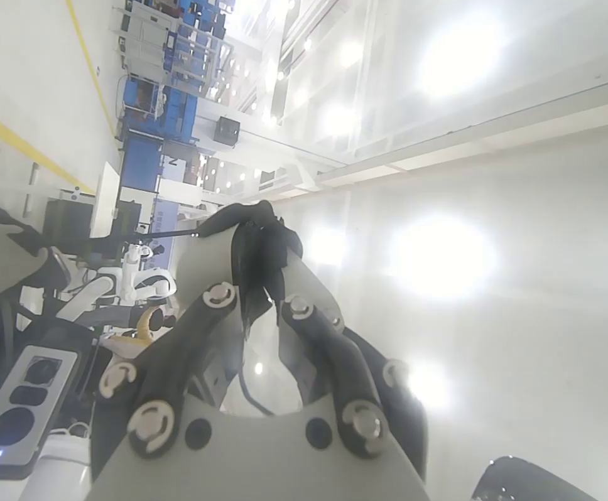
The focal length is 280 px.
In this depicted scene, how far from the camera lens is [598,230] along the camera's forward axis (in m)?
3.181

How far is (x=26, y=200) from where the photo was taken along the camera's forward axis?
82.14 inches

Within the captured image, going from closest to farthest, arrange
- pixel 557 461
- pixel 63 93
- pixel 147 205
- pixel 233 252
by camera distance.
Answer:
1. pixel 233 252
2. pixel 63 93
3. pixel 557 461
4. pixel 147 205

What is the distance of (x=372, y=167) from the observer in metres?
4.822

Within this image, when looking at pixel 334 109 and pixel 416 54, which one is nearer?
pixel 416 54

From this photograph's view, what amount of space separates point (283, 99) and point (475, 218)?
4.707 meters

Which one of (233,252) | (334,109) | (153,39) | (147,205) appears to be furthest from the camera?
(334,109)

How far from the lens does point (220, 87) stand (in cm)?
563.7

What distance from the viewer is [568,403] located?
3291 mm

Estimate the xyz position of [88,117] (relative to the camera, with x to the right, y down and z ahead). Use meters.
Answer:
(-2.848, -1.761, 3.209)

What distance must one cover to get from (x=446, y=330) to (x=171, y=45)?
6196 millimetres

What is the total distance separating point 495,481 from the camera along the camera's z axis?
0.474m

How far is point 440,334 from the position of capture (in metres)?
4.146

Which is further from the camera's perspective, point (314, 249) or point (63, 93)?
point (314, 249)

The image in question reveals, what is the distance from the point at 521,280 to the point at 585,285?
0.482 metres

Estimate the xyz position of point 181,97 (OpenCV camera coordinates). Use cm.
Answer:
(-242.2, -299.8, 499.3)

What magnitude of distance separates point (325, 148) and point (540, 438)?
5.391 m

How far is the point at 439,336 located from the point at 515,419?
1.045 metres

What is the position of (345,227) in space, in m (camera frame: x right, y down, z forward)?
(0.731, -0.463, 5.448)

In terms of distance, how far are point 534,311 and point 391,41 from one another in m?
4.370

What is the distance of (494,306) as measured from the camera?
147.38 inches

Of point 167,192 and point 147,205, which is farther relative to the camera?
point 167,192

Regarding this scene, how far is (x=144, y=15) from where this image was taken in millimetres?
3983
